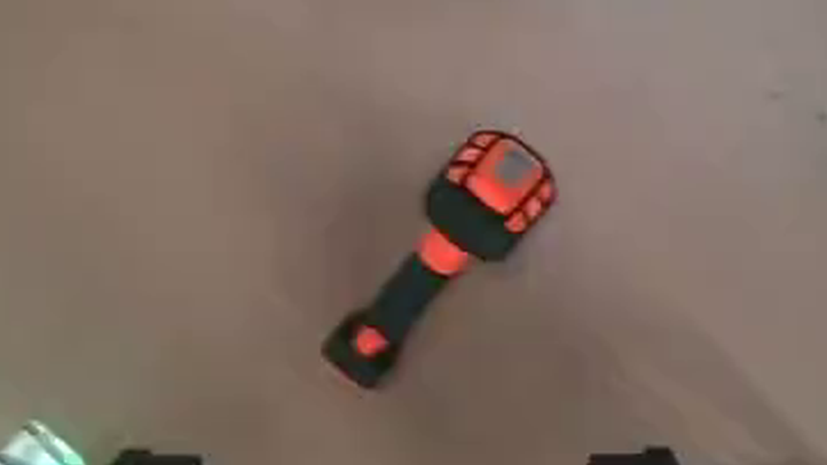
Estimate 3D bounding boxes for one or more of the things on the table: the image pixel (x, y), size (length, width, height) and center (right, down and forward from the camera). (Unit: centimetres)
1. red black toy drill: [493, 188], [18.9, 6.8, 8.9], [2.1, 1.9, 61.0] cm

